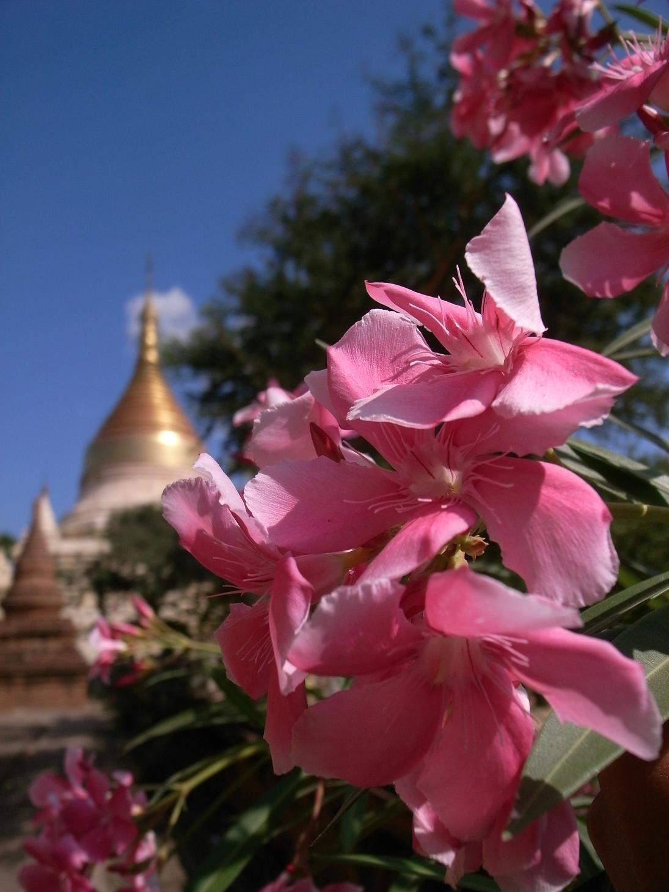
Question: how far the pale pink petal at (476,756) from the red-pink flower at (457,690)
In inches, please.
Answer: 0.4 in

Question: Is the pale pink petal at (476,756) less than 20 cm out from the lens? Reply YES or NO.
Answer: YES

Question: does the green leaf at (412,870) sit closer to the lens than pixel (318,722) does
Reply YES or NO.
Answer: NO

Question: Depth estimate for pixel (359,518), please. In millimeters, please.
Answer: 144 mm

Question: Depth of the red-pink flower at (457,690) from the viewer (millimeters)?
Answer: 143 mm

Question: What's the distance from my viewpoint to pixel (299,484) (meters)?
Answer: 0.145 m

